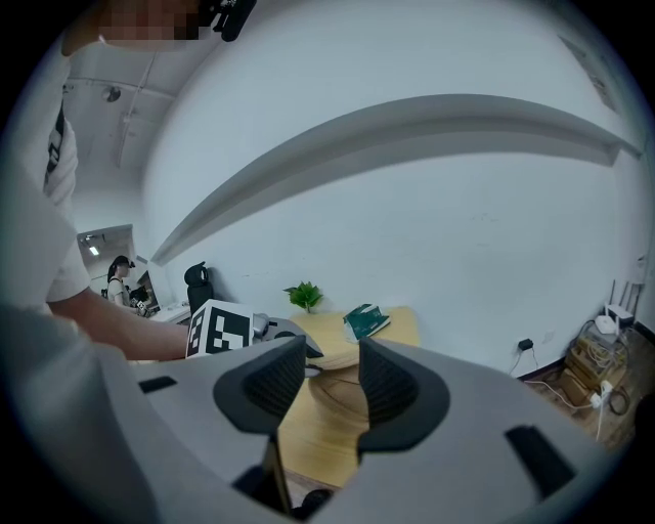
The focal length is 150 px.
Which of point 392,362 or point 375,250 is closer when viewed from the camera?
point 392,362

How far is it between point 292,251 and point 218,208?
0.66 metres

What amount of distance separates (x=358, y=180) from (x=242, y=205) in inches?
26.83

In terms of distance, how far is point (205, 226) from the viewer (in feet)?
3.32

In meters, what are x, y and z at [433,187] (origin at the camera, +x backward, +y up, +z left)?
(-0.484, 0.276, -0.392)

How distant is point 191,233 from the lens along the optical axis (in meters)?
1.12

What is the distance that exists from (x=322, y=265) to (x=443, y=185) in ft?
1.99

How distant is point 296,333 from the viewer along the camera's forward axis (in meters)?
0.24

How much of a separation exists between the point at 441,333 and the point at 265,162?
1106mm

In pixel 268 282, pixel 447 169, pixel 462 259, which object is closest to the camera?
pixel 447 169

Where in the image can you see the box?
(335, 394)

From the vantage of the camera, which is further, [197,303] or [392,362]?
[197,303]

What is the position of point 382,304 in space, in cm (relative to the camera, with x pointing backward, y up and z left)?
(-65.9, -19.5, -23.8)

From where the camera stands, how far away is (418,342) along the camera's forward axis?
1.346 feet

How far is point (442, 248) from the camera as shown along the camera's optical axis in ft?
1.71

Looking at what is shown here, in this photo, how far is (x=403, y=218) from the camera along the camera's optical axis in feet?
1.81

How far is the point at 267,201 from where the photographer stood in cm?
74.8

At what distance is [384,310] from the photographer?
638 millimetres
